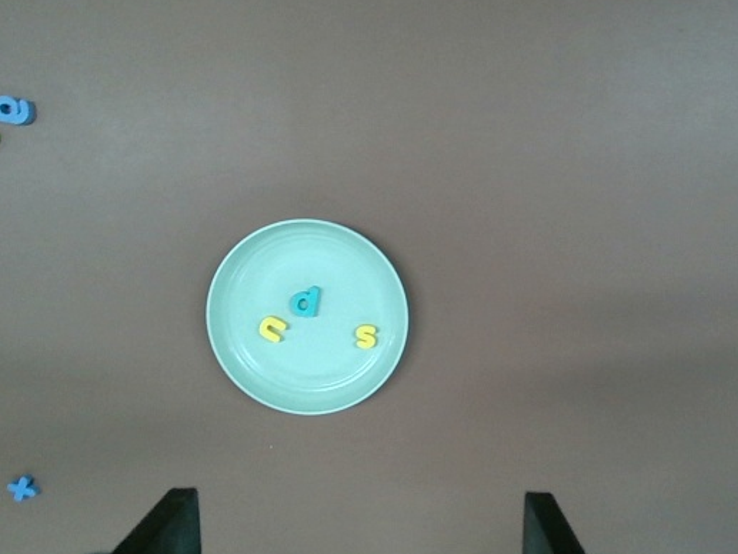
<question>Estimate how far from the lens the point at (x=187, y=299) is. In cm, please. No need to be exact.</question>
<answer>58 centimetres</answer>
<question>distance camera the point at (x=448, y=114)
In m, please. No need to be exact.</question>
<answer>0.54 metres</answer>
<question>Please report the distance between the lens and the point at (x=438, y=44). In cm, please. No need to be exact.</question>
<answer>53 centimetres</answer>
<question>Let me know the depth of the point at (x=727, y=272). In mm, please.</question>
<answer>543 millimetres</answer>
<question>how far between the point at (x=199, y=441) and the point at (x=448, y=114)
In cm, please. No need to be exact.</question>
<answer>43 centimetres</answer>
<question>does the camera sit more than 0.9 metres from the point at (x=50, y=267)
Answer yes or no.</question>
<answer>no</answer>
